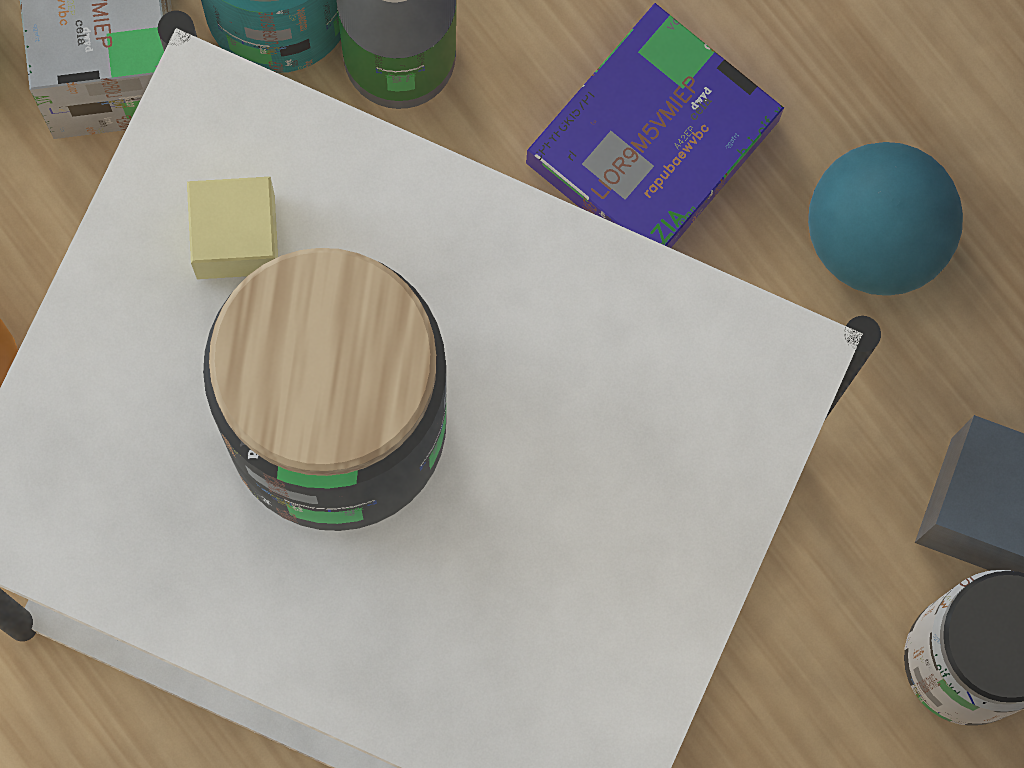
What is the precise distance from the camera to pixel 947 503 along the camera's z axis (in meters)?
1.473

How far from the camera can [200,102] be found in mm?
1265

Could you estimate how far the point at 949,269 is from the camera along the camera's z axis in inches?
61.44

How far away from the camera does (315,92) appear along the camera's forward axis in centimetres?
126.6

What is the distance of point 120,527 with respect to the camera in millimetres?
1236

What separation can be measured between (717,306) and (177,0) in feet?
1.407

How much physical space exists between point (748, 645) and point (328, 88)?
1.086ft

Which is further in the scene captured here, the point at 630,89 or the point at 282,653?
the point at 630,89

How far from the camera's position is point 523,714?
1227 millimetres

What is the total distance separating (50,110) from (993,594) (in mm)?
481

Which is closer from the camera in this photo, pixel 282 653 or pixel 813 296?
pixel 282 653

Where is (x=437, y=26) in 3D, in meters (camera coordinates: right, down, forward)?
(-0.033, -0.159, 1.465)

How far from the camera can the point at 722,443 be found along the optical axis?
1246 mm

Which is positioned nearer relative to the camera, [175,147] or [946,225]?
[175,147]

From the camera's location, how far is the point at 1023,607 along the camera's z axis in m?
1.418

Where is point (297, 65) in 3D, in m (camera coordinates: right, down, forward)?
(-0.101, -0.151, 1.557)

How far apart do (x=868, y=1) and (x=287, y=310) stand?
557 millimetres
